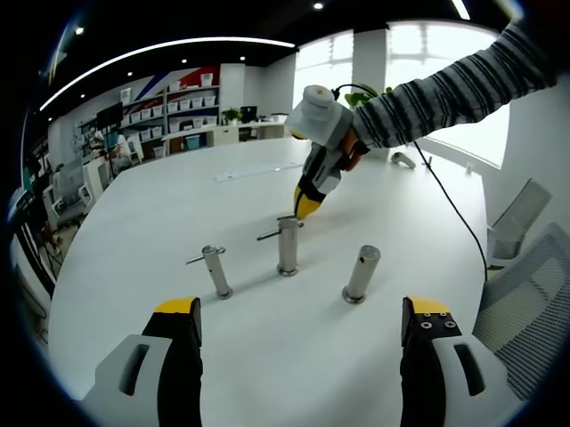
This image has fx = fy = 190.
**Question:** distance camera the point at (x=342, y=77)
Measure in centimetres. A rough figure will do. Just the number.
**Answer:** 257

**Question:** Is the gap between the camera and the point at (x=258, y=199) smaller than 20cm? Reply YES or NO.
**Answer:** NO

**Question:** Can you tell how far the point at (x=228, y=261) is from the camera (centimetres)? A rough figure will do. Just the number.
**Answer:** 22

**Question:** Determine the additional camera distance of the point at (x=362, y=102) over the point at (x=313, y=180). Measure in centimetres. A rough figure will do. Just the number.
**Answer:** 45

